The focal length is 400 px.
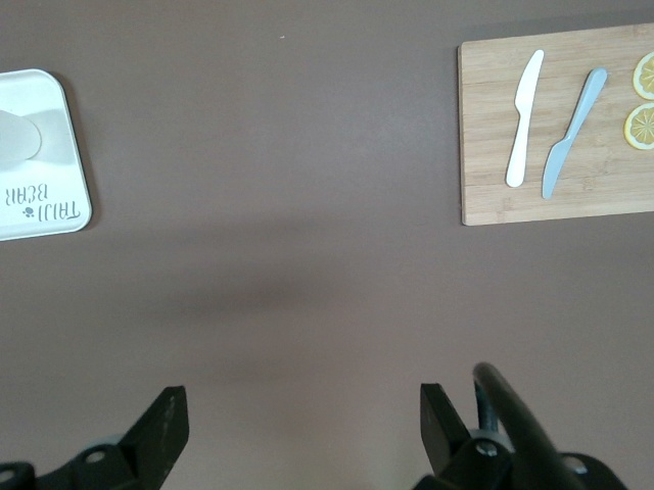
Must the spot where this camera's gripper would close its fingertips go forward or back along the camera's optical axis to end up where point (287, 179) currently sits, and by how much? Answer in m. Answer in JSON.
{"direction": "forward", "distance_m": 0.387}

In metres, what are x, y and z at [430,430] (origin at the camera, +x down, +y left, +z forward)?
(0.063, -0.034, 0.134)

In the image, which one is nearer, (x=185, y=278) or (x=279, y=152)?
(x=279, y=152)

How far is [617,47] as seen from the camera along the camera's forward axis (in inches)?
19.52

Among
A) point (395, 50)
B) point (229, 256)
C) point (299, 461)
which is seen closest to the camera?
point (395, 50)

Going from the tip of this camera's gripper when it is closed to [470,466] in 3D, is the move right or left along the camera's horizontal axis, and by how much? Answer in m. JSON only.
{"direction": "right", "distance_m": 0.046}

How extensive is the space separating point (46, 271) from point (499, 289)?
66.8 centimetres

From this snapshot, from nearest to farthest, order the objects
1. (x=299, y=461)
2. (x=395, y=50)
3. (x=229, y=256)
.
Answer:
(x=395, y=50) < (x=229, y=256) < (x=299, y=461)

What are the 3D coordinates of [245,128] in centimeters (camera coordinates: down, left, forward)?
(-16.2, 11.5, 54.0)

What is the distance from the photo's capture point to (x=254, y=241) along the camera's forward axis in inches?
22.35

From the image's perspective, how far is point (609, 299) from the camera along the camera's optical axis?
571 millimetres

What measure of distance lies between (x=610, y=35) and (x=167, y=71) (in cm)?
57.5

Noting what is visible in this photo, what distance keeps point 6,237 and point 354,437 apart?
0.602 metres

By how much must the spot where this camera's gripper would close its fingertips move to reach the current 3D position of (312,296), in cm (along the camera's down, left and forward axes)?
(1.3, 1.5, 41.7)

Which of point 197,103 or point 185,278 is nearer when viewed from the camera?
point 197,103

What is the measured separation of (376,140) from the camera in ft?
1.769

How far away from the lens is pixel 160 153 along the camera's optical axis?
1.801ft

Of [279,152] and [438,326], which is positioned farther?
[438,326]

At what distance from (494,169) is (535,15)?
0.201 m

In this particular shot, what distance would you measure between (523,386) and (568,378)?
0.068 m

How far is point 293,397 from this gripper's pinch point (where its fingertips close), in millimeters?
481

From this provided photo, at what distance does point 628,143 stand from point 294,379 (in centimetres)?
56.9

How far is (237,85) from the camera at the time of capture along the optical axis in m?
0.530

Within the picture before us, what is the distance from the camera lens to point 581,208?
0.536 m

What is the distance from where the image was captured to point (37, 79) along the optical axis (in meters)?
0.531

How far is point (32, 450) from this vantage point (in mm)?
638

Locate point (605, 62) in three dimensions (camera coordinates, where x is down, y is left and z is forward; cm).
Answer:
(-23.5, -35.2, 49.9)
